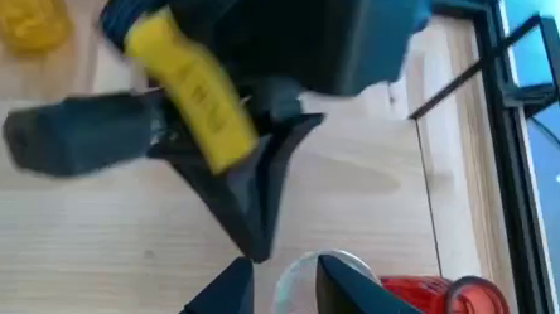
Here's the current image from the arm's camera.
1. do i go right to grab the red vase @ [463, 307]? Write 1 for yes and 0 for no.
1
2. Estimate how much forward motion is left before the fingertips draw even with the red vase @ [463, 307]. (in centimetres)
8.5cm
